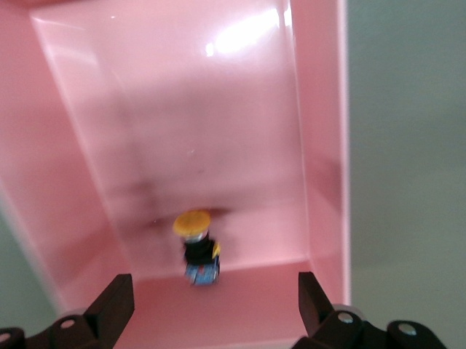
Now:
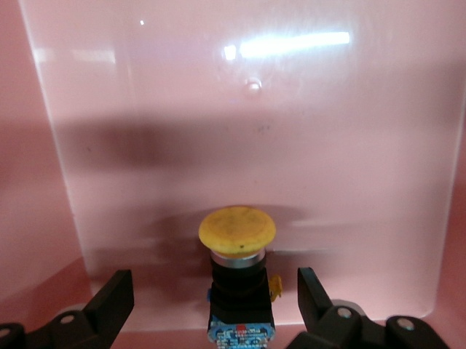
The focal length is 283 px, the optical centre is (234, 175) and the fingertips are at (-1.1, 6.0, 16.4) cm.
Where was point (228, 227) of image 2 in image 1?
[186, 221]
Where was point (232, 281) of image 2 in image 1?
[193, 249]
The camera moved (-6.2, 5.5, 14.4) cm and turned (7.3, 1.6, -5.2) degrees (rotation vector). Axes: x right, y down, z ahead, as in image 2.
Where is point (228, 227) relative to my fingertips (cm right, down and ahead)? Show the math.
In image 1: (186, 221)
Lens distortion: small
Corrected for the turn = (186, 221) rotated by (-7.3, -1.6, 5.2) degrees = (171, 254)
Shift in x = 171 - 228 = -57 px
Pixels from centre = 171 - 234 = -63 px
Depth = (focal length * move right - pixels from centre * move ahead) / shift = (283 * (-6.2) - (-63) * 14.4) / (-57) = (-1754.6 - (-907.2)) / (-57) = -847.4 / (-57) = 14.9 cm
Right of the camera = (x - centre x) * depth / focal length = (228 - 234) * 14.9 / 283 = -0.3 cm
Down from the camera = (y - centre y) * depth / focal length = (227 - 175) * 14.9 / 283 = 2.7 cm
From the fingertips = (right, down, depth) - fingertips = (-0.3, 2.7, 14.9) - (-1.1, 6.0, 16.4) = (0.8, -3.3, -1.5) cm
Would the fingertips close on that exact spot? no
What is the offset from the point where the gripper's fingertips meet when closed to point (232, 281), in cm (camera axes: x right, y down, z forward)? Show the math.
In image 1: (193, 249)
Lens distortion: small
Corrected for the turn = (193, 249) rotated by (-7.3, -1.6, 5.2) degrees = (174, 285)
Shift in x = 174 - 232 = -58 px
Pixels from centre = 174 - 234 = -60 px
Depth = (focal length * move right - pixels from centre * move ahead) / shift = (283 * (-6.2) - (-60) * 14.4) / (-58) = (-1754.6 - (-864)) / (-58) = -890.6 / (-58) = 15.4 cm
Right of the camera = (x - centre x) * depth / focal length = (232 - 234) * 15.4 / 283 = -0.1 cm
Down from the camera = (y - centre y) * depth / focal length = (281 - 175) * 15.4 / 283 = 5.8 cm
From the fingertips = (right, down, depth) - fingertips = (-0.1, 5.8, 15.4) - (-1.1, 6.0, 16.4) = (1.0, -0.2, -1.0) cm
Would the fingertips close on that exact spot? yes
